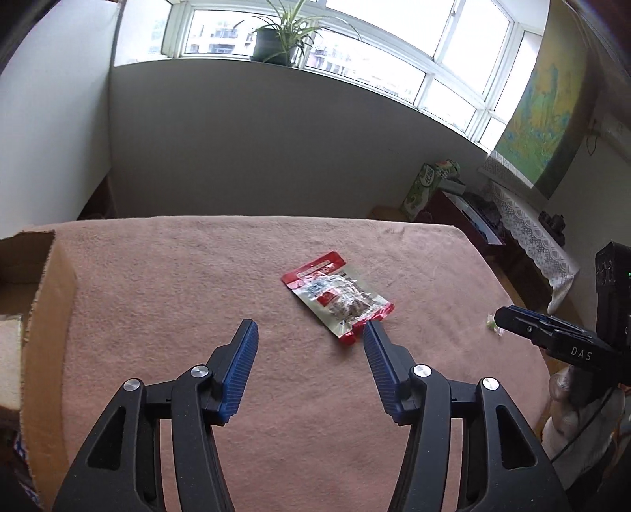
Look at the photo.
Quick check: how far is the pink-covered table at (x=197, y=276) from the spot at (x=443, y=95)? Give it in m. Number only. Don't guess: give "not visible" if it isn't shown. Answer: 2.023
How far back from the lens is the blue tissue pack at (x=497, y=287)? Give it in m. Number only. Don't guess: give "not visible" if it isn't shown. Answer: not visible
